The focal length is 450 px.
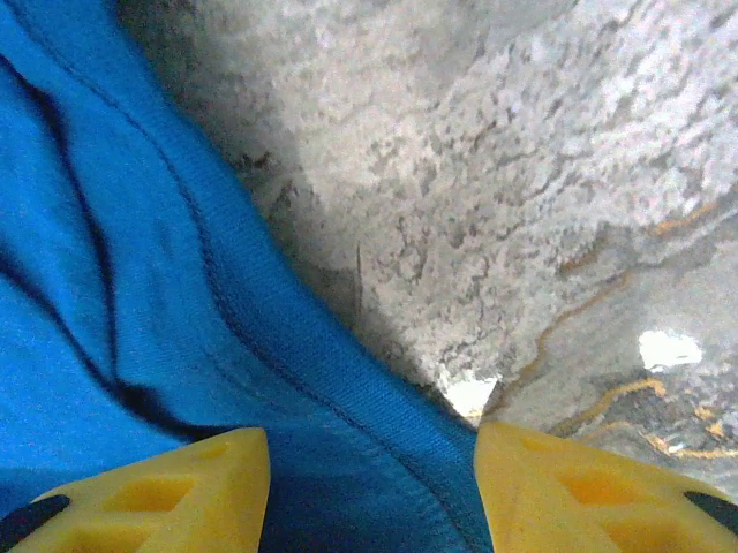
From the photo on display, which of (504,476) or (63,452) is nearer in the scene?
(504,476)

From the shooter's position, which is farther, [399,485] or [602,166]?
[399,485]

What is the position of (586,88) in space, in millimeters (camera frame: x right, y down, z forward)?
(31, -27, 64)

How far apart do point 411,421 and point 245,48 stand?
74 millimetres

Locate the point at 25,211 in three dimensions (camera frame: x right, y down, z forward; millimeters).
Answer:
(-70, -13, 90)

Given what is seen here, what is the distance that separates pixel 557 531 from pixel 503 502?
0.023m

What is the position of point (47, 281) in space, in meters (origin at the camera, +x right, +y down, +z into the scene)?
(-0.069, 0.001, 0.096)

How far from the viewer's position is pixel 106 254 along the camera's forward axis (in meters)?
0.093

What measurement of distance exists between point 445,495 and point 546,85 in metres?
0.082

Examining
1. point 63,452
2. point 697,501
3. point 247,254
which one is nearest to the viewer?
point 697,501

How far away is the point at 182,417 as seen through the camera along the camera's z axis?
0.102 m

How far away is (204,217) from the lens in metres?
0.081

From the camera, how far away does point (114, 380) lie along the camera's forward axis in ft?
0.336

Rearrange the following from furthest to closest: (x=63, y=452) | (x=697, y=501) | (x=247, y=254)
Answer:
(x=63, y=452), (x=247, y=254), (x=697, y=501)

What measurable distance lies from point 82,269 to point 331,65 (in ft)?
0.218

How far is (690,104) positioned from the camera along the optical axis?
6.1cm

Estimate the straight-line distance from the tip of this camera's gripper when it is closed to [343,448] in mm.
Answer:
7

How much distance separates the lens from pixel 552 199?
7.1 cm

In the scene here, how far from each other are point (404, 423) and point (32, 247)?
86 mm

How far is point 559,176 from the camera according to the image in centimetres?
6.9

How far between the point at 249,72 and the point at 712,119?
69mm

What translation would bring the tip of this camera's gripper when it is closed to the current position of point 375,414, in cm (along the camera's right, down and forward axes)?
(0.0, -0.8, -0.3)

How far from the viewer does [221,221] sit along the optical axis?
0.081 meters

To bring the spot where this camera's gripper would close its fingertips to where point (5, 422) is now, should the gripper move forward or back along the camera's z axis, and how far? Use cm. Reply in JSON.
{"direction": "forward", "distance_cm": 1.9}

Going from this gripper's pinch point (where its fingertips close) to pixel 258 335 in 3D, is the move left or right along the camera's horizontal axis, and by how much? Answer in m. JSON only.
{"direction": "left", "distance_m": 0.023}

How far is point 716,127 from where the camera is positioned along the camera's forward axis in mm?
62
